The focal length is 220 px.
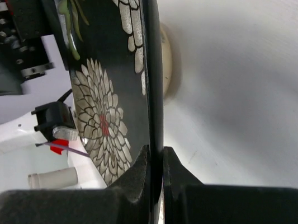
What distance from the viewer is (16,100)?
0.76m

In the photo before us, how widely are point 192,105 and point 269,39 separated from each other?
132 millimetres

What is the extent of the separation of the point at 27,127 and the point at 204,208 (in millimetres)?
520

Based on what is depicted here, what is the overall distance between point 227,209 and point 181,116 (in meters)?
0.31

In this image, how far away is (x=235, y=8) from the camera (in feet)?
0.79

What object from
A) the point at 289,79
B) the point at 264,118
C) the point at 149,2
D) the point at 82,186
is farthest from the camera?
the point at 82,186

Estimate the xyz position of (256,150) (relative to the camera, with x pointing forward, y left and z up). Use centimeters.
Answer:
(23.4, -11.7, -4.3)

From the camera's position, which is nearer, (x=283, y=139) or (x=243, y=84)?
(x=283, y=139)

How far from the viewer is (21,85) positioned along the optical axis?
0.23m

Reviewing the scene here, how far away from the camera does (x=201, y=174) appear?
0.31m

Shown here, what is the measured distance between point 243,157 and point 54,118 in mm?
397

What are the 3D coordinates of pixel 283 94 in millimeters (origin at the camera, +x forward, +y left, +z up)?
(204, -129, 16)

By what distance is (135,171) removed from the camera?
3.83 inches

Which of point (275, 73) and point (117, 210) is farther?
point (275, 73)

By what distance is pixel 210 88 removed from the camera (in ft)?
0.93

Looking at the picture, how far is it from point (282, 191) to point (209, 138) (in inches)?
10.47

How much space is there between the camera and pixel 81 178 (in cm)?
91.1

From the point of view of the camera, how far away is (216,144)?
0.920ft

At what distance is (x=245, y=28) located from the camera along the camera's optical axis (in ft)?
0.77

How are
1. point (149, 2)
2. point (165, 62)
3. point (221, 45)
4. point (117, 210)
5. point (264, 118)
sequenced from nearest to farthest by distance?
point (117, 210) → point (149, 2) → point (264, 118) → point (221, 45) → point (165, 62)

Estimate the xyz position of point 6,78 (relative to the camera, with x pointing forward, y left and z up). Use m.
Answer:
(0.229, 0.145, 0.034)

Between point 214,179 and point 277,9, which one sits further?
point 214,179

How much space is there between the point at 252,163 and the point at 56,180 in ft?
2.81
